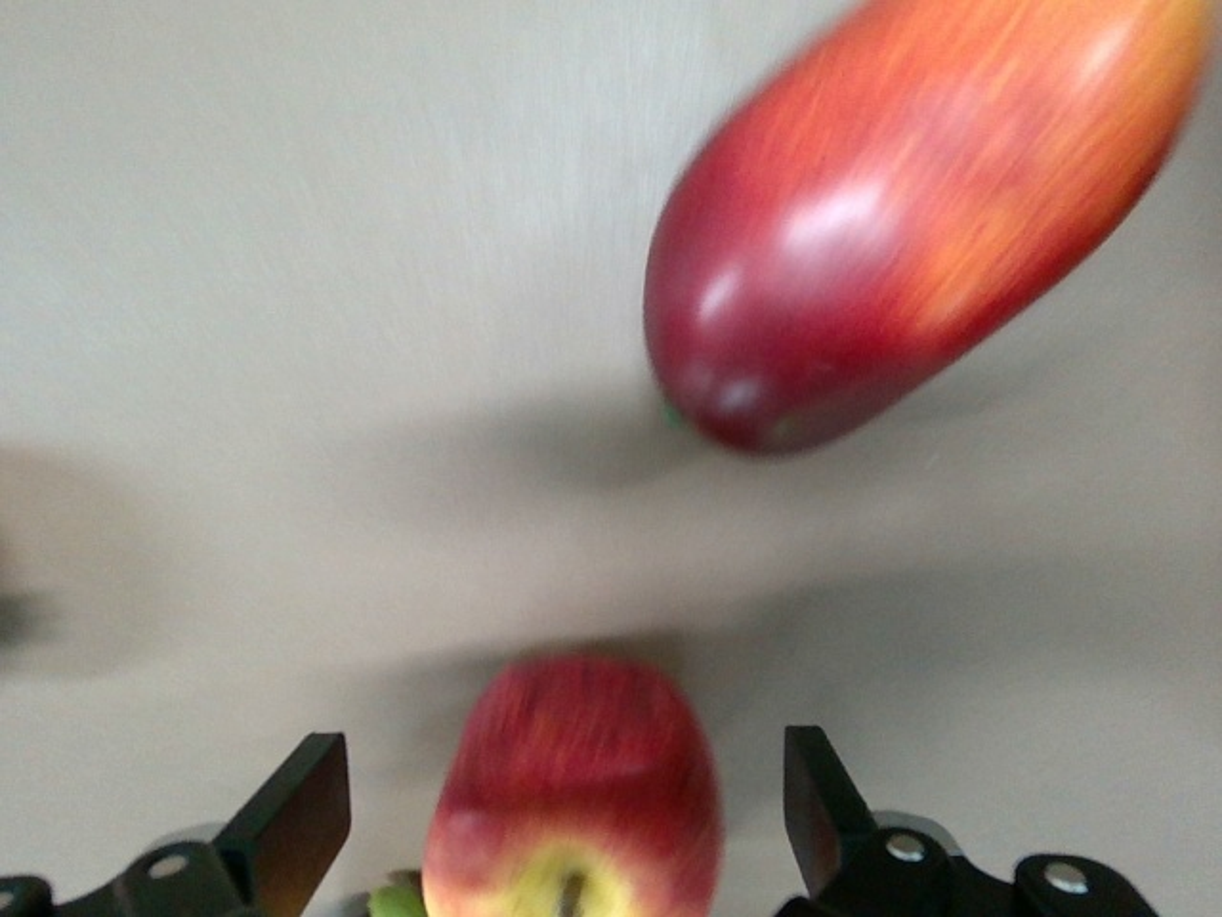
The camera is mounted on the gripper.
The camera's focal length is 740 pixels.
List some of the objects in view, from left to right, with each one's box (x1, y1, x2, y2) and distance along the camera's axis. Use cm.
- red apple: [422, 655, 724, 917]; 14.9 cm
- red apple: [645, 0, 1212, 453]; 11.3 cm

